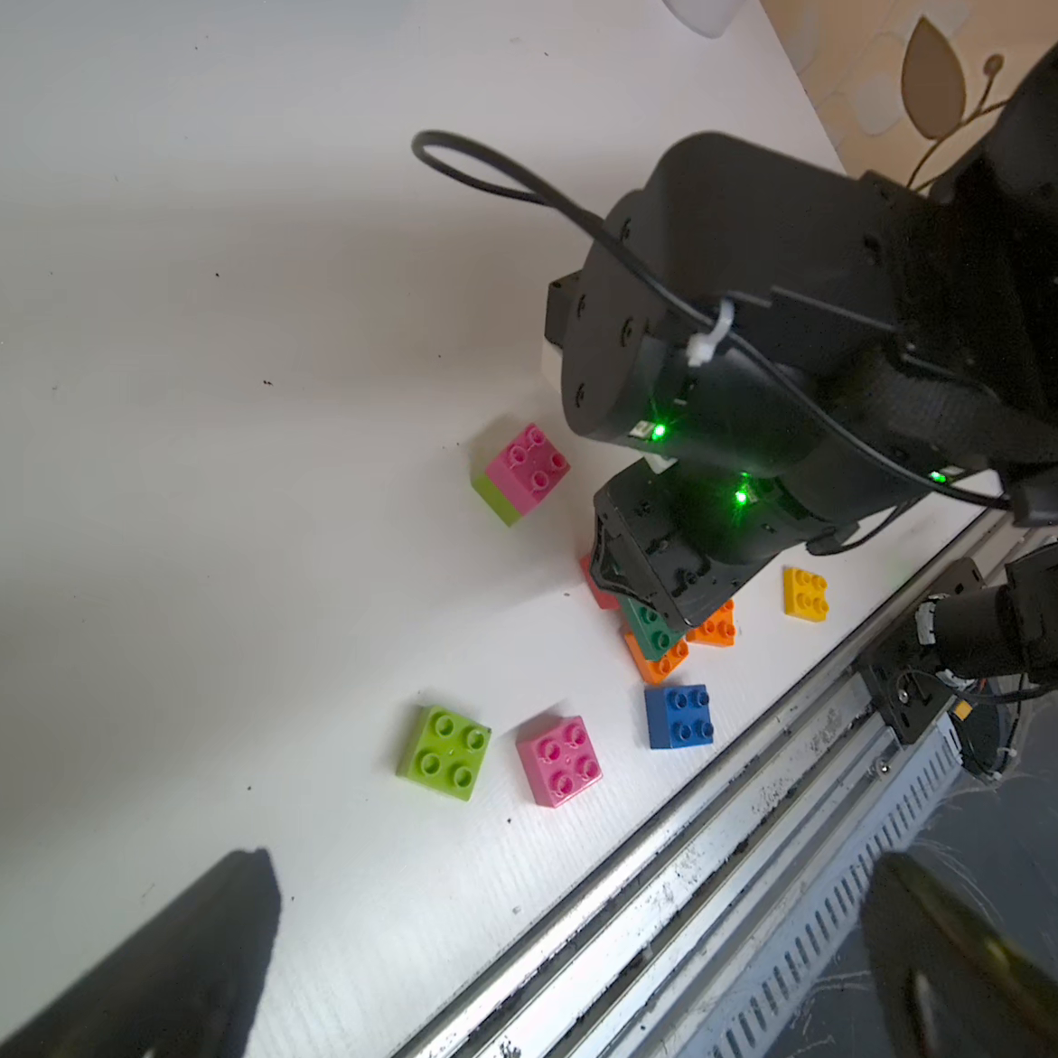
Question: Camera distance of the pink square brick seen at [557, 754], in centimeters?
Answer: 29.6

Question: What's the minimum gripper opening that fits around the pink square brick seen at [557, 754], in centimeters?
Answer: 3.5

